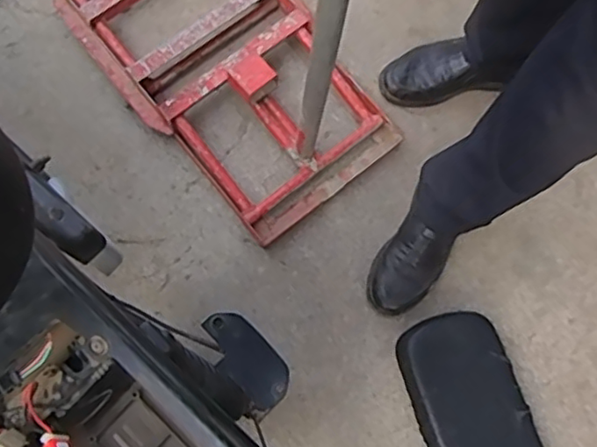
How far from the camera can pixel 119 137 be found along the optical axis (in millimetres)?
1026

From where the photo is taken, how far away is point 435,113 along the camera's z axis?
1097 mm

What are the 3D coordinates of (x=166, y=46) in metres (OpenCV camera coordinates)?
(-0.221, -0.295, 1.012)

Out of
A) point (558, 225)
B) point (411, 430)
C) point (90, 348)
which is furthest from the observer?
point (558, 225)

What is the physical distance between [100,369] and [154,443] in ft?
0.25

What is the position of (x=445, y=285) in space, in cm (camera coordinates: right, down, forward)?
(23.9, 10.3, 102.5)

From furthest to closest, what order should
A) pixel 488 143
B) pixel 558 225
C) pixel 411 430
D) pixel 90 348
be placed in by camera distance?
1. pixel 558 225
2. pixel 411 430
3. pixel 488 143
4. pixel 90 348

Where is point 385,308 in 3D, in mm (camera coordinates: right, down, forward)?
(138, 138, 986)

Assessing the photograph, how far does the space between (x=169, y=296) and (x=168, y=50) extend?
16.17 inches

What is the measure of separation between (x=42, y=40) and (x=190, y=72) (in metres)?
0.27

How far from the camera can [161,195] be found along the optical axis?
3.329 feet

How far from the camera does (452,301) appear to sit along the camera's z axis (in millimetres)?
1025

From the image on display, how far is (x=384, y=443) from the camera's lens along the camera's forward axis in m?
0.97

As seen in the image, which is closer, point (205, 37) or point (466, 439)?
point (466, 439)

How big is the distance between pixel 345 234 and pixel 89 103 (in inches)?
19.30

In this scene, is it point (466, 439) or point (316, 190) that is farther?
point (316, 190)

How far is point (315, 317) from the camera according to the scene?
39.38 inches

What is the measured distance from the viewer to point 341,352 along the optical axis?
99.2 cm

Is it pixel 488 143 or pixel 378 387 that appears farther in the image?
pixel 378 387

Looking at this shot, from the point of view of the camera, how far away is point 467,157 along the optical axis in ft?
2.98

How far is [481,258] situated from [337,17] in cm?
53.7

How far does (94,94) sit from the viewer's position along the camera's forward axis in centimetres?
102.9

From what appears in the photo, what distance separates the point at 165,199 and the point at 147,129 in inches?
5.00
